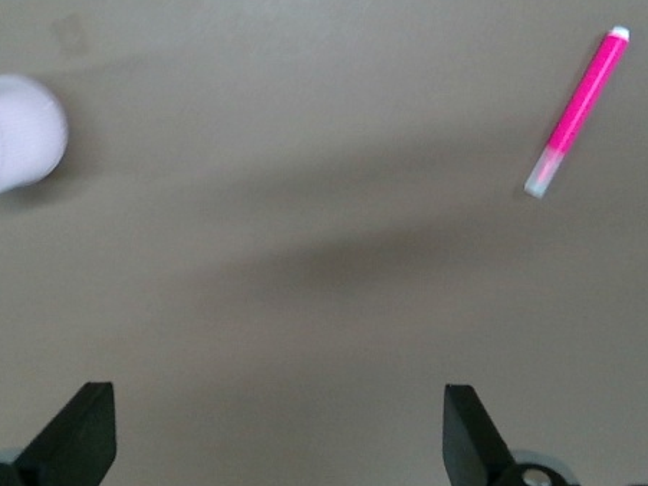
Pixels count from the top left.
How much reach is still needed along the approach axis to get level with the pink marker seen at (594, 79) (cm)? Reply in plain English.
Approx. 24.7 centimeters.
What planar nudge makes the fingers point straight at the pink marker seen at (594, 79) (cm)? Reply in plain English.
Adjust 21.0 centimeters to the right and 11.8 centimeters up.
